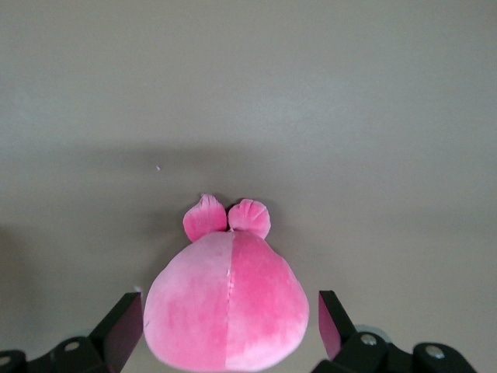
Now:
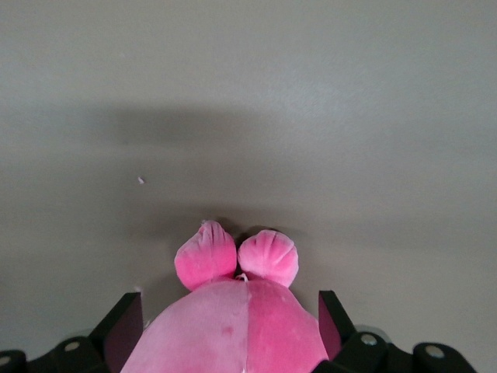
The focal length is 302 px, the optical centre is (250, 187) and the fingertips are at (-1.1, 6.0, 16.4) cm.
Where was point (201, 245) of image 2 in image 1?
[201, 210]
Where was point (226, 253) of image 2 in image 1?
[219, 215]
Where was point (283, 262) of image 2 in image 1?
[258, 218]
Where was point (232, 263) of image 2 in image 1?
[223, 222]
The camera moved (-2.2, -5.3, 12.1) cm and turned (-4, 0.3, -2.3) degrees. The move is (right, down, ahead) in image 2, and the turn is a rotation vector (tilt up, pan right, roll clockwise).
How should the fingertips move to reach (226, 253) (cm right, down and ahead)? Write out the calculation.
Match in image 1: (219, 215)
Lens distortion: small
With the camera's turn undone = (219, 215) rotated by (4, -0.3, 2.3) degrees = (217, 193)
Shift in y = 193 - 253 = -60 px
Pixels from centre = 193 - 187 = 6 px
Depth = (focal length * move down - pixels from centre * move ahead) / shift = (302 * (-5.3) - 6 * 12.1) / (-60) = (-1600.6 - 72.6) / (-60) = -1673.2 / (-60) = 27.9 cm
Right of the camera = (x - centre x) * depth / focal length = (226 - 250) * 27.9 / 302 = -2.2 cm
Down from the camera = (y - centre y) * depth / focal length = (253 - 187) * 27.9 / 302 = 6.1 cm
Offset = (right, down, depth) - fingertips = (-2.2, 6.1, 27.9) - (-1.1, 6.0, 16.4) = (-1.1, 0.1, 11.5) cm
Between the fingers? no
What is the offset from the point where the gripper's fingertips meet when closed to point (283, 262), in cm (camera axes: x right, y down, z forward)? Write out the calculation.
Match in image 1: (258, 218)
Lens distortion: small
With the camera's turn undone = (258, 218) rotated by (4, -0.3, 2.3) degrees = (256, 197)
Shift in y = 197 - 262 = -65 px
Pixels from centre = 197 - 187 = 10 px
Depth = (focal length * move down - pixels from centre * move ahead) / shift = (302 * (-5.3) - 10 * 12.1) / (-65) = (-1600.6 - 121) / (-65) = -1721.6 / (-65) = 26.5 cm
Right of the camera = (x - centre x) * depth / focal length = (283 - 250) * 26.5 / 302 = 2.9 cm
Down from the camera = (y - centre y) * depth / focal length = (262 - 187) * 26.5 / 302 = 6.6 cm
Offset = (right, down, depth) - fingertips = (2.9, 6.6, 26.5) - (-1.1, 6.0, 16.4) = (4.0, 0.6, 10.1) cm
Between the fingers? no
